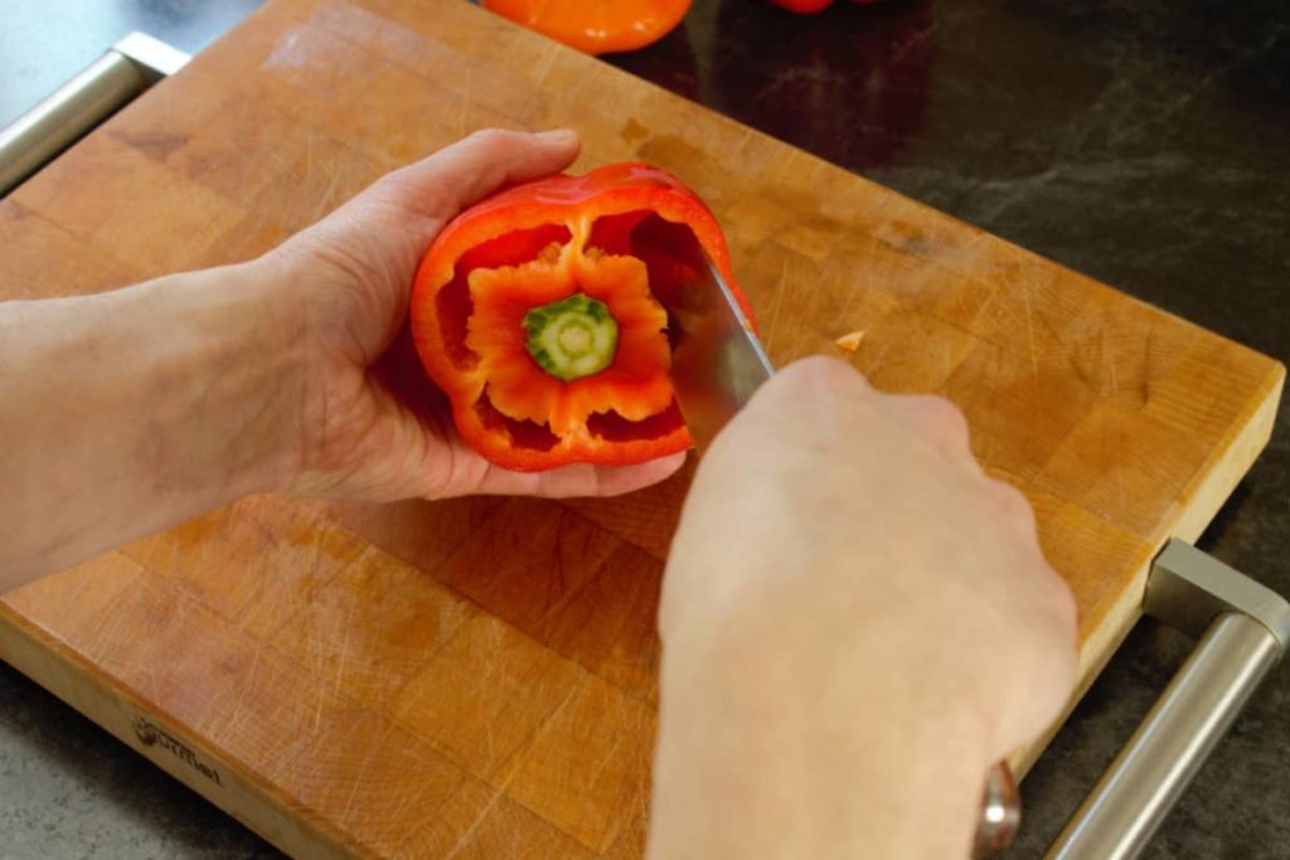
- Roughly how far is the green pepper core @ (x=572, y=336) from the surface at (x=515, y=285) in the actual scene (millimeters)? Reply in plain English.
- A straight line from the green pepper core @ (x=572, y=336) to the surface at (x=515, y=285) would be 21 millimeters long.
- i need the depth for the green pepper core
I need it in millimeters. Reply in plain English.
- The scene depth at the green pepper core is 692 millimeters.
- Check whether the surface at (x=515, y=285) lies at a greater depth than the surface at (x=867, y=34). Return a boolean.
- False
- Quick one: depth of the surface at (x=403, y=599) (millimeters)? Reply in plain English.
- The surface at (x=403, y=599) appears at a camera distance of 691 millimeters.
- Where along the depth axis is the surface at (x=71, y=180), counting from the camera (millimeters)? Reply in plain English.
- The range from the camera to the surface at (x=71, y=180) is 780 millimeters.
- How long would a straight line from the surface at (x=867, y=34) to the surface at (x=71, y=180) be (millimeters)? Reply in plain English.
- The Euclidean distance from the surface at (x=867, y=34) to the surface at (x=71, y=180) measures 281 millimeters.
